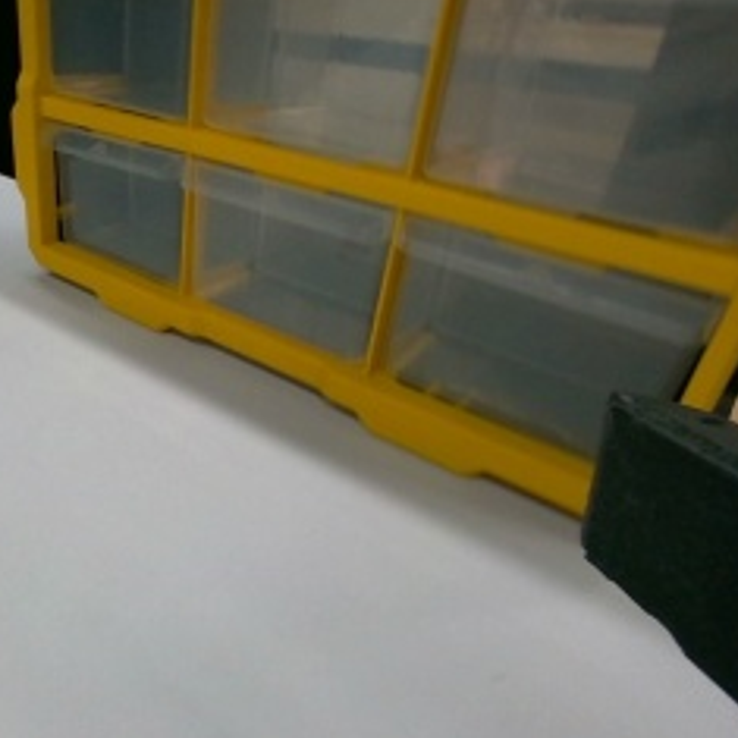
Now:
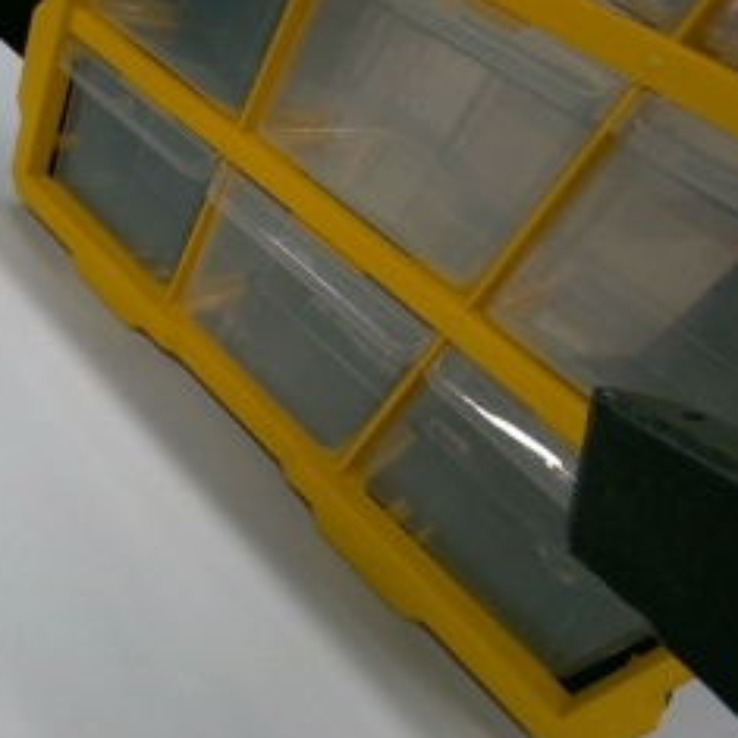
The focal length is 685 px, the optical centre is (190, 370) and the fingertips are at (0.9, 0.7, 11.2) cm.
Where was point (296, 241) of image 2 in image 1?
[264, 192]
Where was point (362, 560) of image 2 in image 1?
[418, 442]
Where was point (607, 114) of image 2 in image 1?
out of view
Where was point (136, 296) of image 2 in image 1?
[157, 302]
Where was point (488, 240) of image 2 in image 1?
[405, 119]
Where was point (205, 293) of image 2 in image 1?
[213, 281]
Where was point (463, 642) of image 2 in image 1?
[530, 474]
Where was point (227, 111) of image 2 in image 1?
[177, 119]
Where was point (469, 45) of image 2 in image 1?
out of view
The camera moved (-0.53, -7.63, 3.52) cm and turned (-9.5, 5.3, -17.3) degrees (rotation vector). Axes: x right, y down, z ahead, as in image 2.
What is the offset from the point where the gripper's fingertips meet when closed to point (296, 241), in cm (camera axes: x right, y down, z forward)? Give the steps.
Match in image 1: (264, 192)
Lens distortion: small
Without the rotation = (264, 192) rotated by (9.5, -5.3, 17.3) degrees = (273, 91)
Parallax in y = 91 - 241 = -150 px
Pixels from centre = 91 - 370 = -279 px
Depth = (focal length × move down - pixels from centre × move ahead) / parallax = (685 × (-7.63) - (-279) × 3.52) / (-150) = (-5226.55 - (-982.08)) / (-150) = -4244.47 / (-150) = 28.3 cm
Right of the camera = (x - centre x) × depth / focal length = (296 - 190) × 28.3 / 685 = 4.4 cm
Down from the camera = (y - centre y) × depth / focal length = (241 - 370) × 28.3 / 685 = -5.3 cm
From the fingertips = (right, down, depth) - fingertips = (4.4, -5.3, 28.3) - (0.9, 0.7, 11.2) = (3.5, -6.0, 17.1) cm
Between the fingers? no
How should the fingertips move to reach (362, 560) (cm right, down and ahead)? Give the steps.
Match in image 1: (418, 442)
Lens distortion: small
Without the rotation = (418, 442) rotated by (9.5, -5.3, 17.3) degrees = (335, 382)
Parallax in y = 382 - 560 = -178 px
Pixels from centre = 382 - 370 = 12 px
Depth = (focal length × move down - pixels from centre × move ahead) / parallax = (685 × (-7.63) - 12 × 3.52) / (-178) = (-5226.55 - 42.24) / (-178) = -5268.79 / (-178) = 29.6 cm
Right of the camera = (x - centre x) × depth / focal length = (362 - 190) × 29.6 / 685 = 7.4 cm
Down from the camera = (y - centre y) × depth / focal length = (560 - 370) × 29.6 / 685 = 8.2 cm
From the fingertips = (right, down, depth) - fingertips = (7.4, 8.2, 29.6) - (0.9, 0.7, 11.2) = (6.5, 7.5, 18.4) cm
Between the fingers? no
